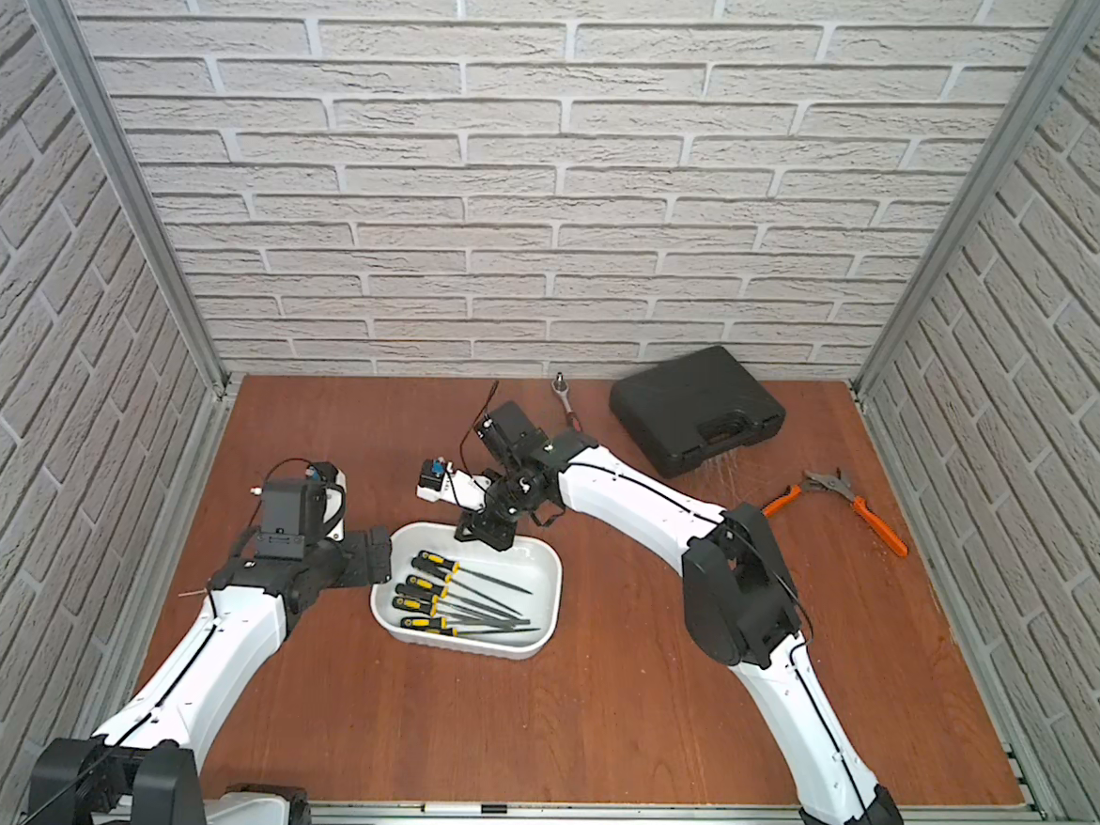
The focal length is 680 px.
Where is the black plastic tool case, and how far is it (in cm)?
(683, 413), 113.9 cm
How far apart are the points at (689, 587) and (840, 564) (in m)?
0.52
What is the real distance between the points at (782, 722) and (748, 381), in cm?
65.7
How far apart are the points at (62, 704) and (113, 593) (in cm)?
15.8
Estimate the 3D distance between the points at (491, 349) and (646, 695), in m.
0.64
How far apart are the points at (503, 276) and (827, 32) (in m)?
0.54
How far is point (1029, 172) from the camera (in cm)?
89.5
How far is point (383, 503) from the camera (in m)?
1.06
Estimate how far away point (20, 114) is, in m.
0.77
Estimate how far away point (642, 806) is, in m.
0.80
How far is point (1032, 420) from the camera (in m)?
0.87
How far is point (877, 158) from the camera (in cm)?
95.2
